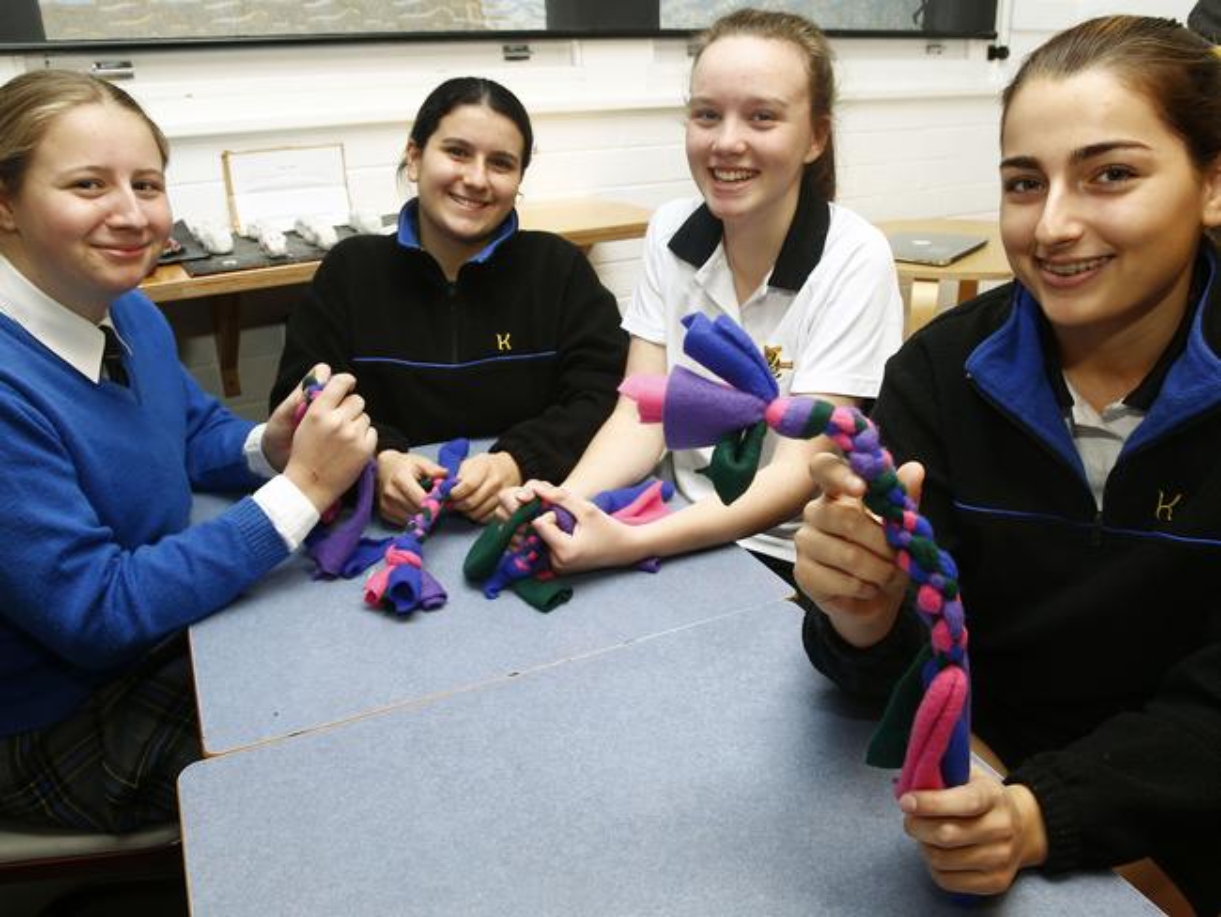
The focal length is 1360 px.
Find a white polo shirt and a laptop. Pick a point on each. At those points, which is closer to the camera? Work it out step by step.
White polo shirt: pixel (778, 316), depth ≈ 220.7 cm
Laptop: pixel (932, 247), depth ≈ 333.7 cm
Comparison: 220.7 < 333.7
Answer: white polo shirt
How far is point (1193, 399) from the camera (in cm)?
153.7
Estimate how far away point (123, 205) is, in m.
1.84
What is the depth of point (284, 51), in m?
3.42
